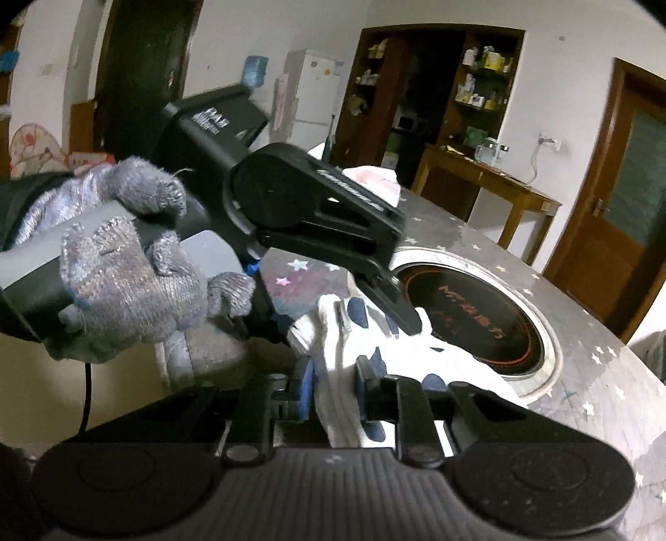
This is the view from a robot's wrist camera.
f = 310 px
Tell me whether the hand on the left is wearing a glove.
Yes, the hand is wearing a grey knitted glove.

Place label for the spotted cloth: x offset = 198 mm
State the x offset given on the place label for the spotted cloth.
The x offset given is 198 mm.

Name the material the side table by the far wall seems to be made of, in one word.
Wood

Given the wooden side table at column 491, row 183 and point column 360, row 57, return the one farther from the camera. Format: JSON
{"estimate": "point column 360, row 57"}

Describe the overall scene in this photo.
A gloved hand and black gripper equipment fill the foreground, with a white cloth with dark spots near the jaws. Behind them is a grey, star-patterned tabletop with a round black panel set into it. The room beyond has white walls, wooden doors, a built-in shelf unit and a wooden table.

